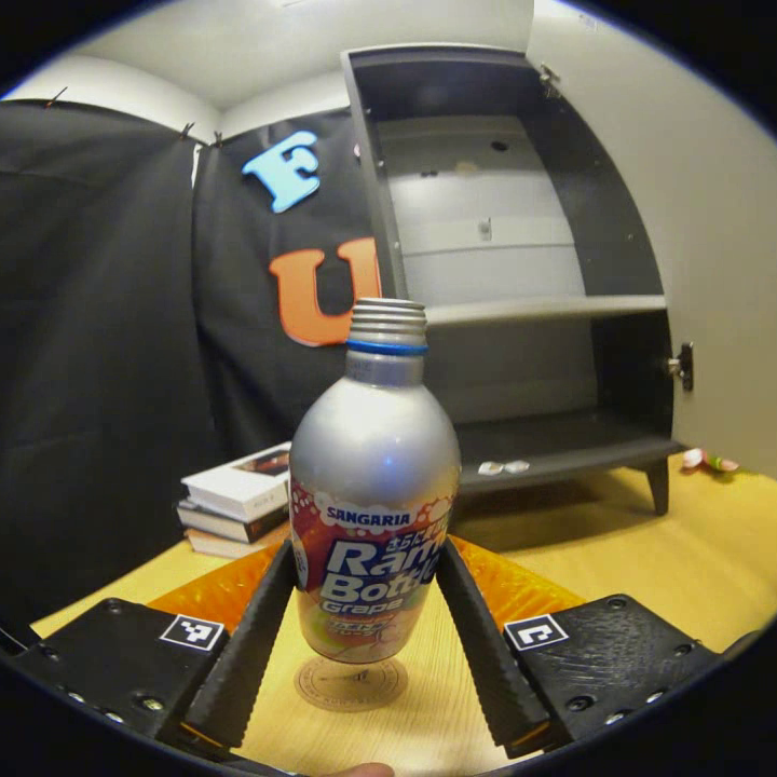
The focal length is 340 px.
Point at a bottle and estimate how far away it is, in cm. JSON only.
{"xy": [376, 451], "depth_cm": 9.0}
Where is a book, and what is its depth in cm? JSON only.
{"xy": [236, 489], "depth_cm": 39.6}
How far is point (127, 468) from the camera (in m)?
0.62
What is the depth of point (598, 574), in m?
0.27
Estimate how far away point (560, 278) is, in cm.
54.5
